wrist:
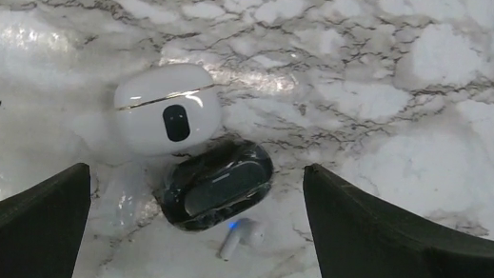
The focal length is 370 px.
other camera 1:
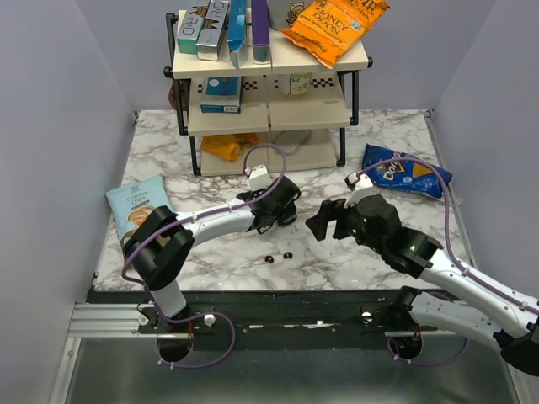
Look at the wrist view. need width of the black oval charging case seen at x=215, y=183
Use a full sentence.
The width across the black oval charging case seen at x=215, y=183 works out to 1.5 inches.
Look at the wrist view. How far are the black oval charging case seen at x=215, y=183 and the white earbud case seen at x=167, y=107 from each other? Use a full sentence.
distance from the black oval charging case seen at x=215, y=183 to the white earbud case seen at x=167, y=107 is roughly 1.9 inches
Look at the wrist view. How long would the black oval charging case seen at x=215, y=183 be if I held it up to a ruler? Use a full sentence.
Measured end to end, the black oval charging case seen at x=215, y=183 is approximately 2.6 inches.
